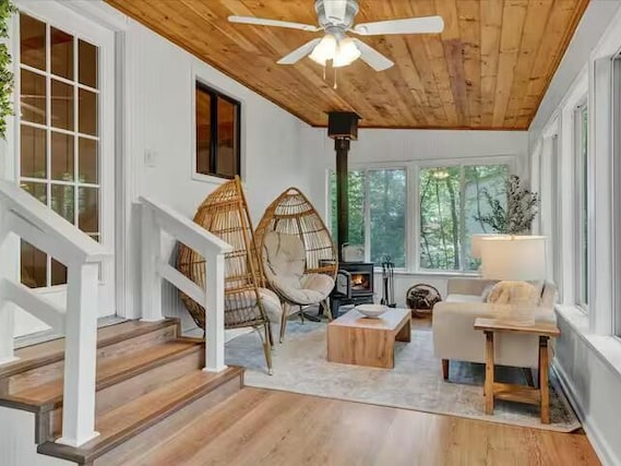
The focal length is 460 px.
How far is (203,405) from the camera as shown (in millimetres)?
2954

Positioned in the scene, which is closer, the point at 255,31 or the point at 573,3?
the point at 573,3

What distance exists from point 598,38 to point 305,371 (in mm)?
3027

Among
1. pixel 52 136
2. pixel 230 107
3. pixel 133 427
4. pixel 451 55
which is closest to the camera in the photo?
pixel 133 427

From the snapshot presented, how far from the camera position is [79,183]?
129 inches

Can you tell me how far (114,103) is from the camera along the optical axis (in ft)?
11.6

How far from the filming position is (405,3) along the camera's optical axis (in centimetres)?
293

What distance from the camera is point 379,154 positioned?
22.0ft

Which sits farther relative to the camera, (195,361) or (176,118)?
(176,118)

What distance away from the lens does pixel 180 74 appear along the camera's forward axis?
4.14 metres

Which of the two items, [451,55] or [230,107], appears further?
[230,107]

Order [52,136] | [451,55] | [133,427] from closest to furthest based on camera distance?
[133,427] → [52,136] → [451,55]

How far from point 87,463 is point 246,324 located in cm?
166

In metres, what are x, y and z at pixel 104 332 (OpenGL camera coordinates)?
(-1.38, -0.66, -3.09)

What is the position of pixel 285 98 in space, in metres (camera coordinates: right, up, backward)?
(-0.31, 1.66, -5.67)

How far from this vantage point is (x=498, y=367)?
12.4 feet

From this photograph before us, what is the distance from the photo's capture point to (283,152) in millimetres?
6234

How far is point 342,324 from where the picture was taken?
3.95m

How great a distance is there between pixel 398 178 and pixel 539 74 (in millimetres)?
2893

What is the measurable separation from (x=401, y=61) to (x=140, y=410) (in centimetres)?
327

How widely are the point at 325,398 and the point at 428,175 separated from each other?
4.20 meters

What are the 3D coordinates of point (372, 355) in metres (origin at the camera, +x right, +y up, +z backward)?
(0.52, -1.03, -3.82)

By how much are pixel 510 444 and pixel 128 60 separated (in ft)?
12.1
